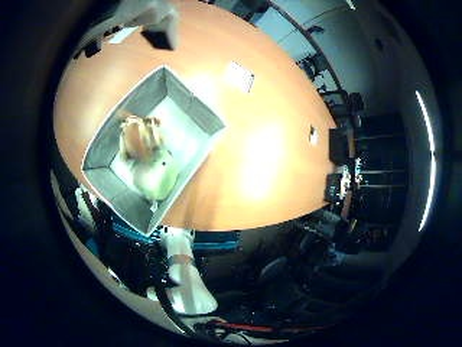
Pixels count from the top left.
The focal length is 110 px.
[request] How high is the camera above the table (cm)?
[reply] 39.5
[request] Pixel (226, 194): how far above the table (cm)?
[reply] 0.0
